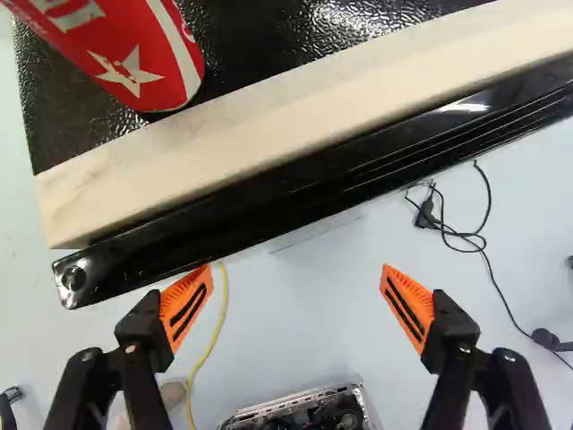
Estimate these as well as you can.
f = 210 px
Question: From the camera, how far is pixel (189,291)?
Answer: 0.145 metres

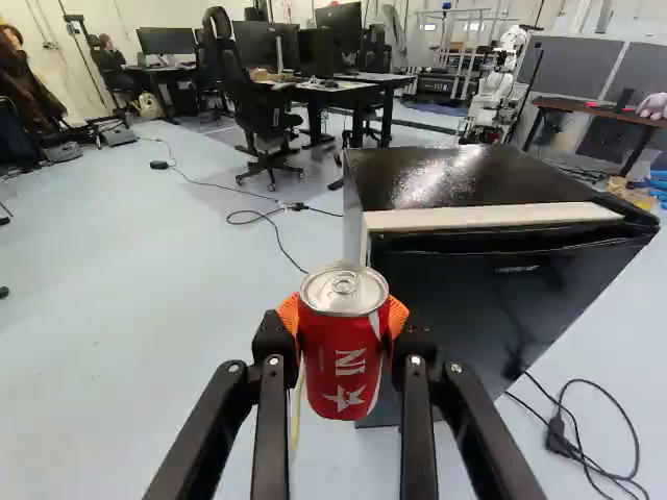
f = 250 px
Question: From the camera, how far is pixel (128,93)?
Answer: 4.185 metres

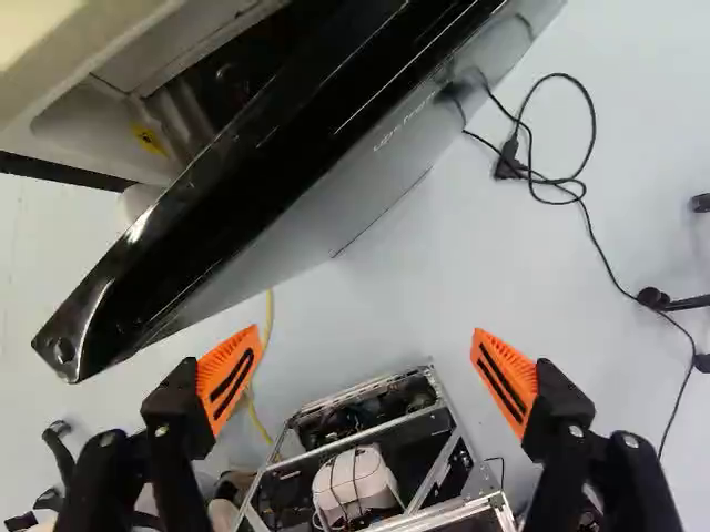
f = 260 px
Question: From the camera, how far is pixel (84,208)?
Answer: 0.899 metres

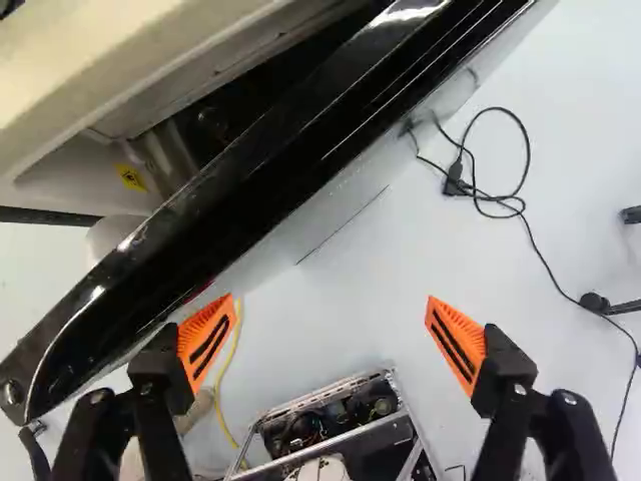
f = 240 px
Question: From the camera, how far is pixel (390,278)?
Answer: 0.908 metres

